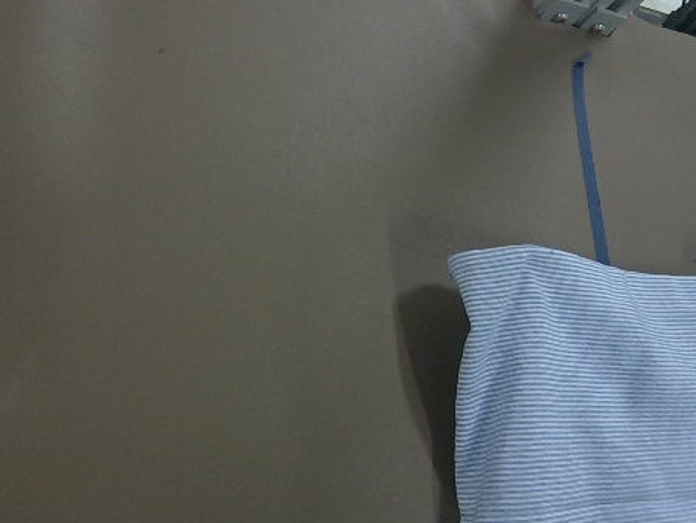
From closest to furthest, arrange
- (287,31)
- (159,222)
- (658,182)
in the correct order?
(159,222) < (287,31) < (658,182)

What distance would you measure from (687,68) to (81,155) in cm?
44.4

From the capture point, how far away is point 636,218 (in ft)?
1.541

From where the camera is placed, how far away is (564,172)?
1.505 ft

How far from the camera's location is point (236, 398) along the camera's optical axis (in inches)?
13.10

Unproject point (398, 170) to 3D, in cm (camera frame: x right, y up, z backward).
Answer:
(2.9, 5.2, -41.1)

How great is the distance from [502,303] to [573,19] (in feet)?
0.801

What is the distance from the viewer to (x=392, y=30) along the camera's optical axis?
1.461ft

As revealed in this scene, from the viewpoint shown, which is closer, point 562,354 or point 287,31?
point 562,354

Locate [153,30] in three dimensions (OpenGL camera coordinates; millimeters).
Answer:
(-104, 124, -382)

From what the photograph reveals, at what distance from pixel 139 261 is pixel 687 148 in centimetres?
39.1

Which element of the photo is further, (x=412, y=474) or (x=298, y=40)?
(x=298, y=40)

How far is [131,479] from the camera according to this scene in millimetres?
305

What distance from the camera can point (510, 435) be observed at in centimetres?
35.1

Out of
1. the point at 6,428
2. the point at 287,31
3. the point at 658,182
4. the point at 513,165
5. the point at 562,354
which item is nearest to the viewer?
the point at 6,428

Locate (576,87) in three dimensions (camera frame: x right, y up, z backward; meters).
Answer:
(0.156, 0.119, -0.489)

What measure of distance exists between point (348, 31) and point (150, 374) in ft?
0.773

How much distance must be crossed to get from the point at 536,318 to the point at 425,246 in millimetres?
73

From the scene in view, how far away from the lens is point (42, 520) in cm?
28.8

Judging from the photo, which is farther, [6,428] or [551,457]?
[551,457]

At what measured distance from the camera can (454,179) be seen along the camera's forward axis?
42.4cm

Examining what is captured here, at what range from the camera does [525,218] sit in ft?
1.426

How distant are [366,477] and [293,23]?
257mm
